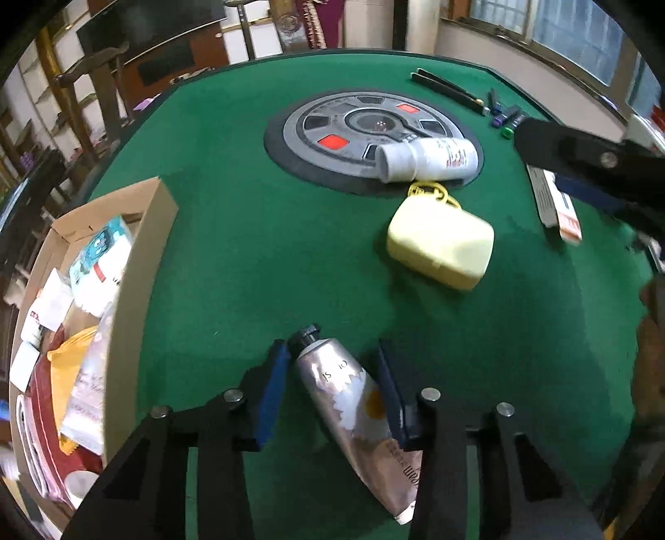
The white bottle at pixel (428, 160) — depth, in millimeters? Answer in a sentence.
From where the picture was taken, the white bottle at pixel (428, 160) is about 159 mm away.
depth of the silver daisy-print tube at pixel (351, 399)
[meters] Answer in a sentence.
The camera sees the silver daisy-print tube at pixel (351, 399) at a depth of 0.100 m.
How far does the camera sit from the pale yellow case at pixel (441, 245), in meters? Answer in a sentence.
The depth of the pale yellow case at pixel (441, 245) is 0.131 m.
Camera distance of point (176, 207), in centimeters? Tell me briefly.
Point (176, 207) has a depth from the camera of 18.2 cm.
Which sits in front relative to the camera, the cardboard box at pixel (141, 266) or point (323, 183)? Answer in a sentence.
Comparing how far the cardboard box at pixel (141, 266) and point (323, 183) are from the camera, the nearer is the cardboard box at pixel (141, 266).
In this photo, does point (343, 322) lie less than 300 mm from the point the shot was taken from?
yes
